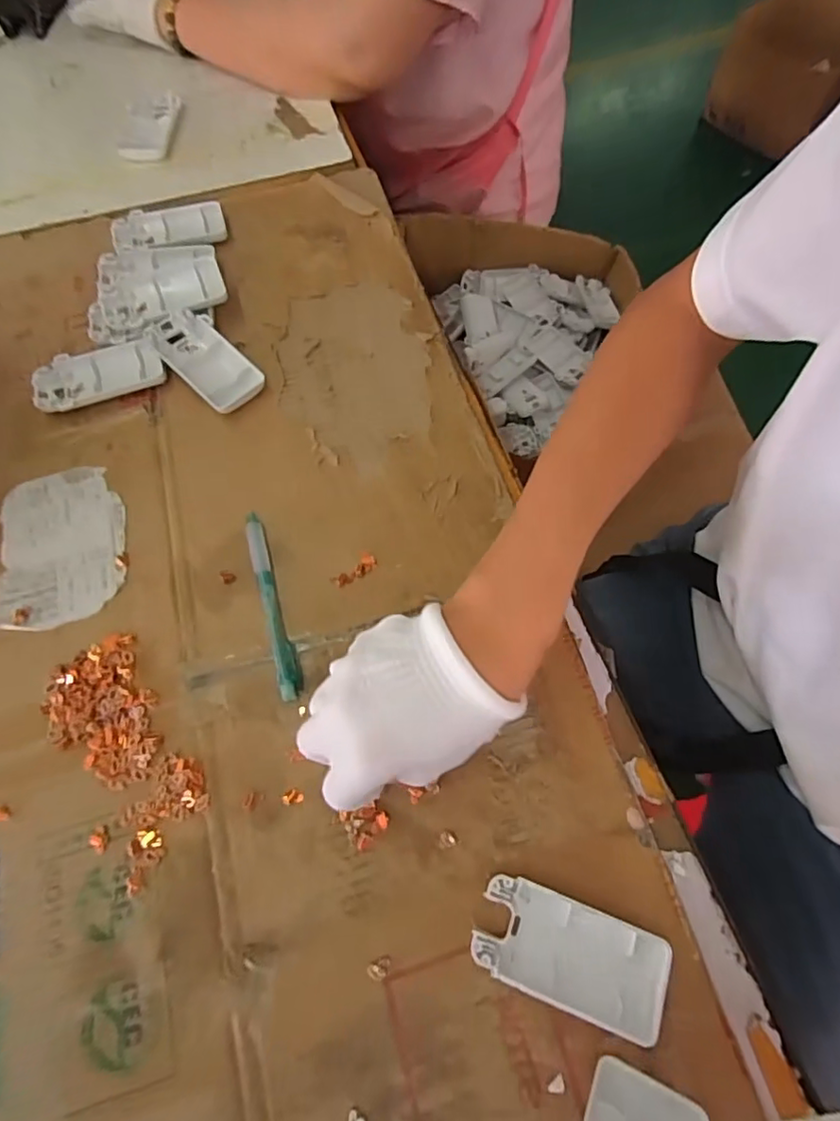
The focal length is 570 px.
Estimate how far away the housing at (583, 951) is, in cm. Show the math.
Edge pixels: (474, 929), (663, 1012)
Actual size across the line of sight ≈ 10.5 cm
Size in the image = sqrt((663 - 474)^2 + (1012 - 929)^2) = 206 px
Depth = focal length * actual size / size in the image = 570 * 10.5 / 206 = 29.1 cm
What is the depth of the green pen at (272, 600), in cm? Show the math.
Edge pixels: (253, 513), (295, 702)
Actual size across the line of sight ≈ 12.5 cm
Size in the image = sqrt((295 - 253)^2 + (702 - 513)^2) = 194 px
Depth = focal length * actual size / size in the image = 570 * 12.5 / 194 = 36.7 cm
